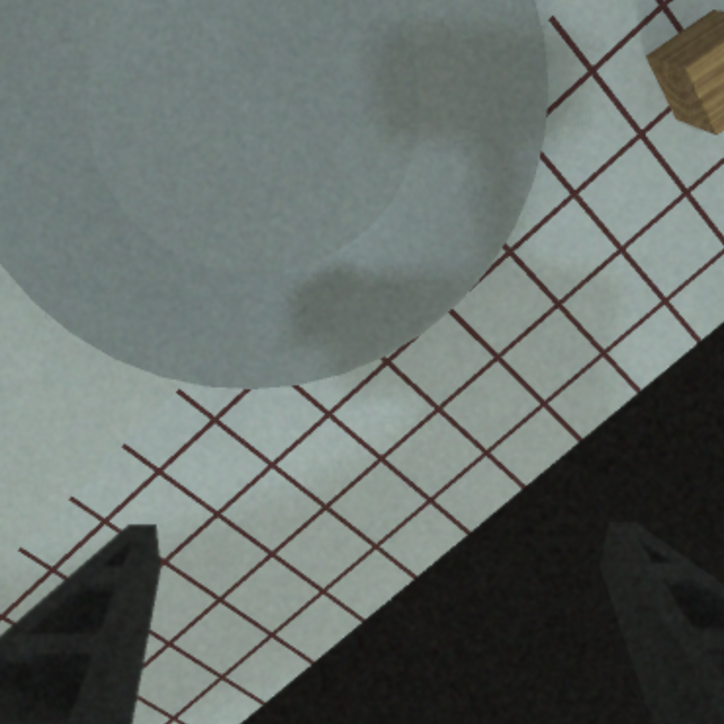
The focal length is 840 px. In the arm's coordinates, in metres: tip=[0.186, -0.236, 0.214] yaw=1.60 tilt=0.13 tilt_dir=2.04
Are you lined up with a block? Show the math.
Block: pixel (717, 71)
Going straight down, the gripper lands at: (264, 136)
Gap right in the image: about 0.186 m
Gap up in the image: about 0.030 m
Image right, in the arm's axes = (cos(yaw), sin(yaw)) = (cos(1.60), sin(1.60)) = (-0.029, 1.000)
Image up, in the arm's axes = (-sin(yaw), cos(yaw)) = (-1.000, -0.029)
Move = gap right * image right + gap up * image up = 0.186 * (-0.029, 1.000) + 0.030 * (-1.000, -0.029) = (-0.035, 0.185) m
Goal = tip + move = (0.186, -0.236) + (-0.035, 0.185) = (0.151, -0.051) m
Length of the move = sqrt((-0.035)^2 + 0.185^2) = 0.188 m
Lined up (within 0.02 m)? 0.188 >= 0.02, so no
